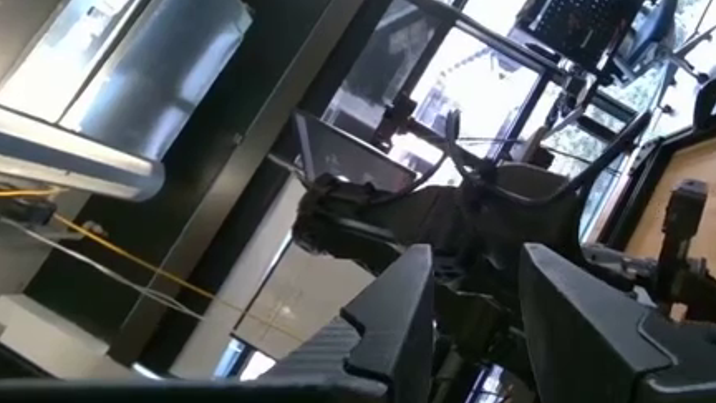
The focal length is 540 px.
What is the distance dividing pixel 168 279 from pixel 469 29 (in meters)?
2.726

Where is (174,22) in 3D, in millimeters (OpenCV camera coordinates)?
(-937, -931, 2885)

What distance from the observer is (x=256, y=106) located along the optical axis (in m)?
3.773

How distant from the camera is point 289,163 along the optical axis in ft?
12.619

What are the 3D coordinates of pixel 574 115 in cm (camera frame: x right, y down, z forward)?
(107.1, -42.7, 254.2)

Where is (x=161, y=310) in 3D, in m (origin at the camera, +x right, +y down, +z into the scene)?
(-1.268, 0.710, 3.770)

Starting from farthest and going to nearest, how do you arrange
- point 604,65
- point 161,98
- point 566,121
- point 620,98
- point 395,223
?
point 620,98, point 161,98, point 566,121, point 604,65, point 395,223

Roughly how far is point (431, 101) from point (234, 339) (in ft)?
6.987

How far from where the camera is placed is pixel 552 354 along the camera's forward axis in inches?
3.31

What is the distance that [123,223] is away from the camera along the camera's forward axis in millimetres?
3780

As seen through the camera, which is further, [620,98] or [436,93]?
[436,93]

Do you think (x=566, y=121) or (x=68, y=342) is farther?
(x=68, y=342)

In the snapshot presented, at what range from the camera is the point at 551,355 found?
84mm

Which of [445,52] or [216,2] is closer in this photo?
[216,2]

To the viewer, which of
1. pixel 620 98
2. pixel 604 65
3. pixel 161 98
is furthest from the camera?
pixel 620 98

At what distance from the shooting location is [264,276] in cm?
384.4

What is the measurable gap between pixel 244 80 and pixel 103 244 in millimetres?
1401

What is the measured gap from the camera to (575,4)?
7.862ft

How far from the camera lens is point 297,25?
3.786 metres

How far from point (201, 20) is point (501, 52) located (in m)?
2.018

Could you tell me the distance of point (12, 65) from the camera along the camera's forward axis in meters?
2.115

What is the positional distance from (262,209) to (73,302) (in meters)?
1.288

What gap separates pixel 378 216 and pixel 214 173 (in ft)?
11.142
